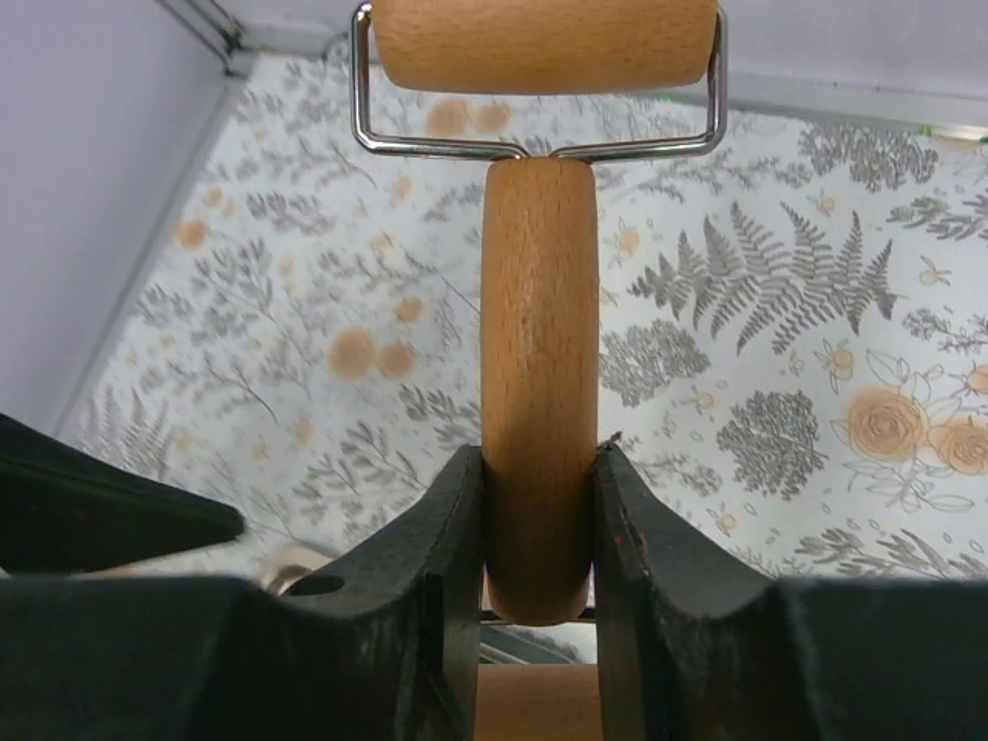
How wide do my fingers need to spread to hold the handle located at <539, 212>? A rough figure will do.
22 millimetres
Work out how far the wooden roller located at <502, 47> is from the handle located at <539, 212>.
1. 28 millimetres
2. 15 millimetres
1. 28 millimetres
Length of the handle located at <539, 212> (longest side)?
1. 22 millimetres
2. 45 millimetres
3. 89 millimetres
3. 89 millimetres
